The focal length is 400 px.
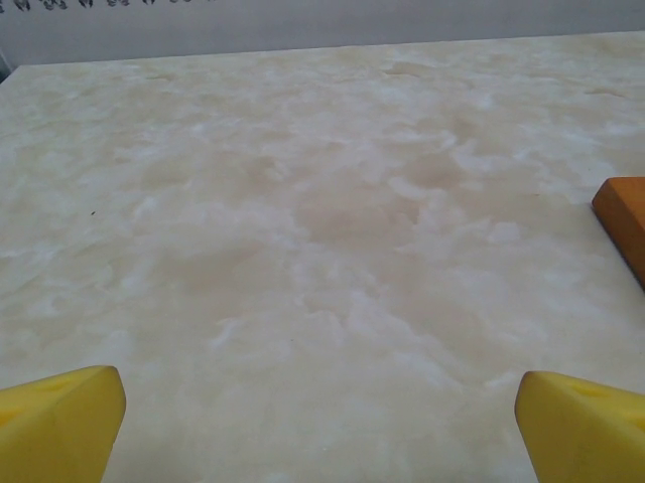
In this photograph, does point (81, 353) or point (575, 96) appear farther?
point (575, 96)

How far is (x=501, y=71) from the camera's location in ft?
1.11

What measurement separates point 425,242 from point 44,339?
189 mm

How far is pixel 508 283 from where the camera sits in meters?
0.19

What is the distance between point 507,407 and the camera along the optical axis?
151mm

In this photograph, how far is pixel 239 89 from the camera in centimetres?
33.1

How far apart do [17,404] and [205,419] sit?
0.294ft

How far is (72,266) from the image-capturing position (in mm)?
207

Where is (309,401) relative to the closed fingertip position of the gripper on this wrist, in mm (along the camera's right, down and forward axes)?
(-3, 28, 62)

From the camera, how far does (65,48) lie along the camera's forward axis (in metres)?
0.40

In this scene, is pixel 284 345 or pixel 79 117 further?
pixel 79 117

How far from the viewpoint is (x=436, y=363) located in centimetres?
16.4

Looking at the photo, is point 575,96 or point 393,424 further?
point 575,96

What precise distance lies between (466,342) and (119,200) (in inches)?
8.26

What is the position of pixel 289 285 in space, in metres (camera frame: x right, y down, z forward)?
(-0.013, 0.020, 0.194)

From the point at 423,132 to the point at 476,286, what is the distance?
5.27 inches

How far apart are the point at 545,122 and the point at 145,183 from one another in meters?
0.28

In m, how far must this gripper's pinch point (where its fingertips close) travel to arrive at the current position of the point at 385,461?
0.07

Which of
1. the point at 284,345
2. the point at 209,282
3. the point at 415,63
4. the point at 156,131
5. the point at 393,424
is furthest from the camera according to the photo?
the point at 415,63

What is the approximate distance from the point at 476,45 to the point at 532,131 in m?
0.15

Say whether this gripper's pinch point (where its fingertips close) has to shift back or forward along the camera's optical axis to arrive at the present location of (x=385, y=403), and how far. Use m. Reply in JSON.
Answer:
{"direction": "forward", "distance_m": 0.061}

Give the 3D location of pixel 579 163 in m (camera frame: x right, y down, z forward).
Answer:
(0.168, -0.052, 0.250)

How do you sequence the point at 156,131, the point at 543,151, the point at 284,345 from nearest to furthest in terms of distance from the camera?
the point at 284,345 < the point at 543,151 < the point at 156,131

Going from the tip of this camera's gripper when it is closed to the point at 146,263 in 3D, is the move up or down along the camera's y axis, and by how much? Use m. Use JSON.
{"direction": "up", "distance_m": 0.025}

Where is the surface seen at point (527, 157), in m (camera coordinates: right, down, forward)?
(0.138, -0.057, 0.256)

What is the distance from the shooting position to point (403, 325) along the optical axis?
0.18 metres

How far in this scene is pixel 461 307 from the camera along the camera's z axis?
182mm
